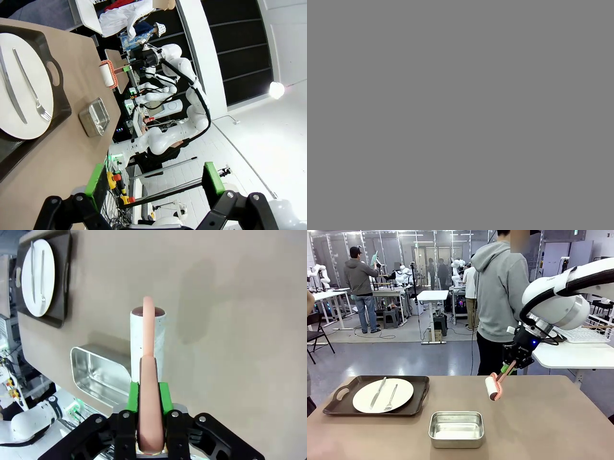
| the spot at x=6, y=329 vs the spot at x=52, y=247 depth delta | 805 mm |
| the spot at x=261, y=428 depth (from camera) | 303 mm |
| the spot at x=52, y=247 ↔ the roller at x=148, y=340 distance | 463 mm |
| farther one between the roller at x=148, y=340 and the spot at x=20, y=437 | The spot at x=20, y=437 |
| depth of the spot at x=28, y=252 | 427 mm |
